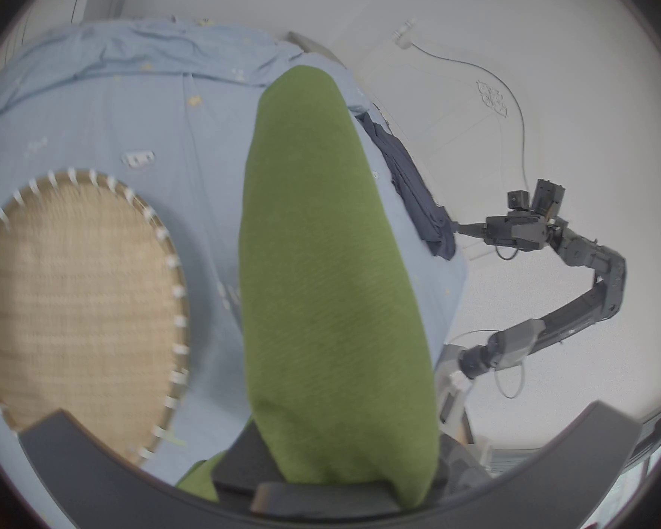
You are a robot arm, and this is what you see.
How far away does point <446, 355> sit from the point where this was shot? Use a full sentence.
The distance from the camera to point <446, 355> is 0.493 metres.
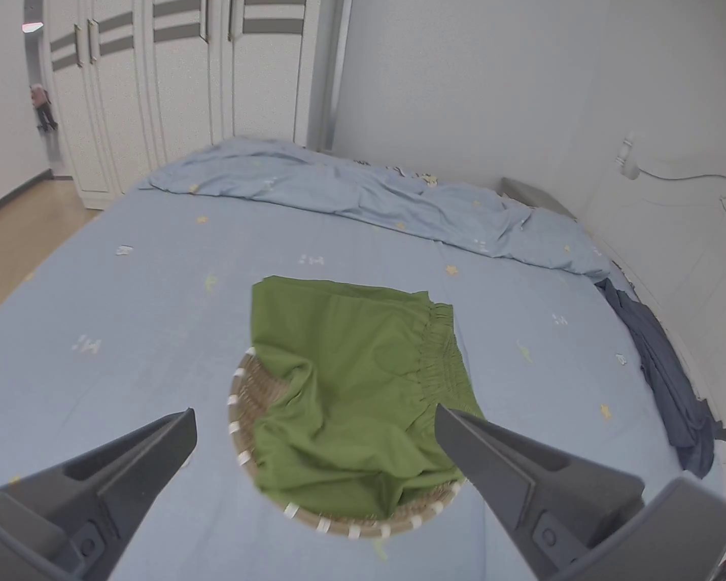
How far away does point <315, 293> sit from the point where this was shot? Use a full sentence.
The distance from the camera to point <315, 293> is 0.309 metres.
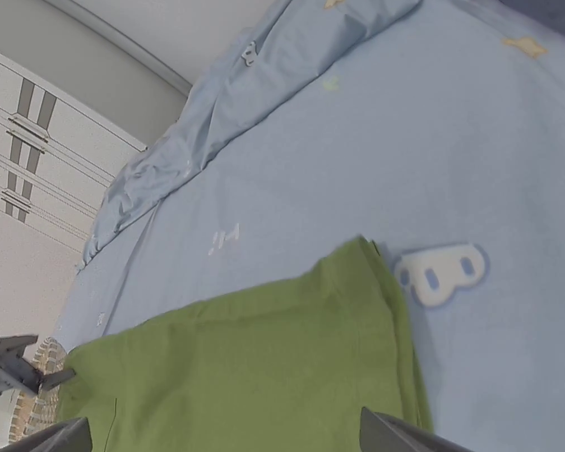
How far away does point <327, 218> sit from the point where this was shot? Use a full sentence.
The distance from the camera to point <327, 218> is 0.232 metres.
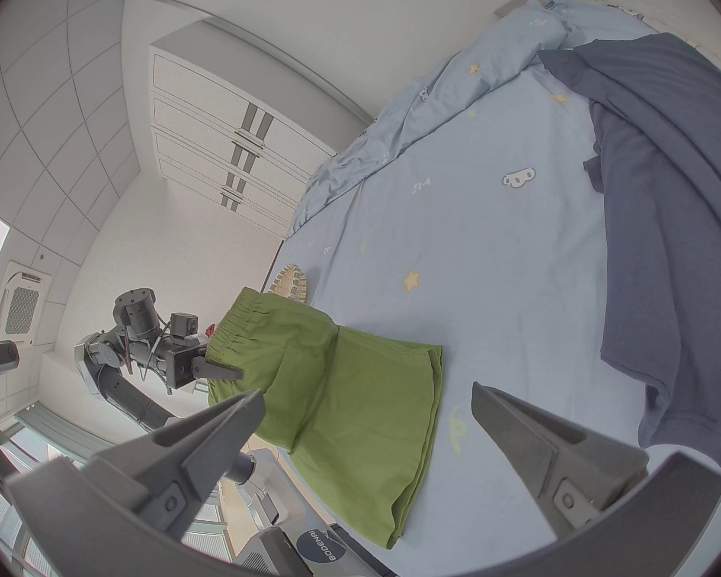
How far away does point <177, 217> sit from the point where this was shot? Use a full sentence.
The distance from the camera to point <177, 217> is 2.787 metres.
